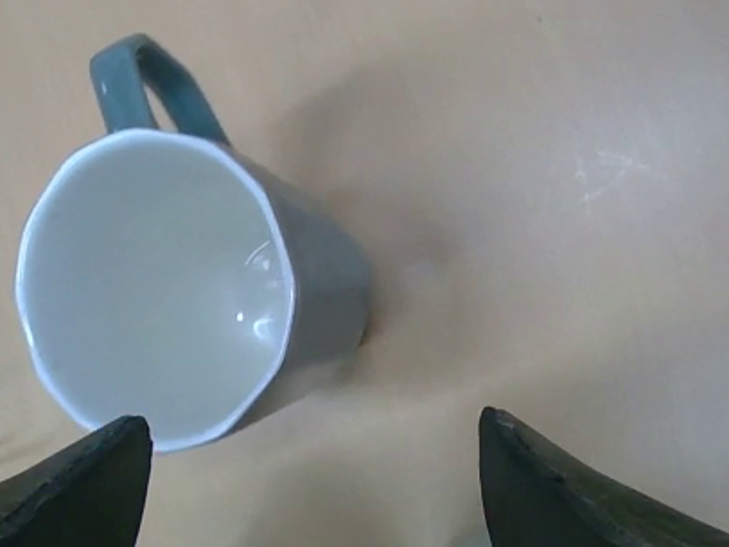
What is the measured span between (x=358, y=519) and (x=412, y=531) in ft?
0.073

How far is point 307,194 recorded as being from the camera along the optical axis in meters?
0.280

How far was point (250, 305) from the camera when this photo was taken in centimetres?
28.9

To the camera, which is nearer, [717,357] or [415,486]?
[717,357]

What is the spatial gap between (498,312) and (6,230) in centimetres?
22.6

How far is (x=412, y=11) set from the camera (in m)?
0.281

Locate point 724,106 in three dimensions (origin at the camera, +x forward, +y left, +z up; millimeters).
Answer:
(252, -123, 57)

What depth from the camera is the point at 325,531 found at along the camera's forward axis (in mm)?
281

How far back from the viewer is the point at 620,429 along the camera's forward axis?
25.5cm

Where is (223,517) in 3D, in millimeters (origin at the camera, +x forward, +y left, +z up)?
(292, 60, -104)

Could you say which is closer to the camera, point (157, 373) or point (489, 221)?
point (157, 373)

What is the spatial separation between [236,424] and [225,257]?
11.9 centimetres

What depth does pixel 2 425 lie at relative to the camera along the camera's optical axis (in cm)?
32.1

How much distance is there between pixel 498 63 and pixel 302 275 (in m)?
0.138

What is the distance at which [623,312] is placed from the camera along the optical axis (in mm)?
257

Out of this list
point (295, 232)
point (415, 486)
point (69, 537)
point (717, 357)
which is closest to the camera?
point (69, 537)

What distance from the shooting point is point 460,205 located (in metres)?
0.273

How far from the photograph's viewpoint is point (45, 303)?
193 millimetres

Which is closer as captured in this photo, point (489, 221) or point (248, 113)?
point (489, 221)

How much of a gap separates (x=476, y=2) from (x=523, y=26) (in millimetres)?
20

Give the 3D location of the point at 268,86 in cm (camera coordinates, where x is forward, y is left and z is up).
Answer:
(29.5, 3.9, 7.5)

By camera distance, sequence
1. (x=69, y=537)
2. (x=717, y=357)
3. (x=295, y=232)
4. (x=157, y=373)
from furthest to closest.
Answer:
(x=717, y=357) → (x=157, y=373) → (x=295, y=232) → (x=69, y=537)

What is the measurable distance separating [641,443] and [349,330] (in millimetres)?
113
